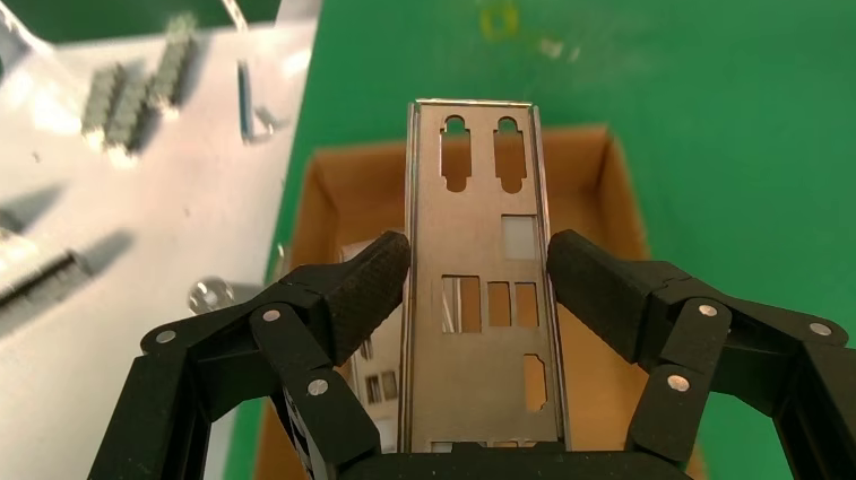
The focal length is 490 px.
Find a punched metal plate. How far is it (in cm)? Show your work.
Pixel: (473, 372)
Edges: (411, 275), (545, 275)
Apparent span = 545 − 411 = 134 px
Physical span ≈ 4.4 cm
Depth = focal length × physical span / apparent span = 490 × 4.4 / 134 = 16.1 cm
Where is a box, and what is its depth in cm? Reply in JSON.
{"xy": [353, 186], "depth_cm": 30.8}
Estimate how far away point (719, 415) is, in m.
0.246
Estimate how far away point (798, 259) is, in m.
0.282
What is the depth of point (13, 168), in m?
0.542
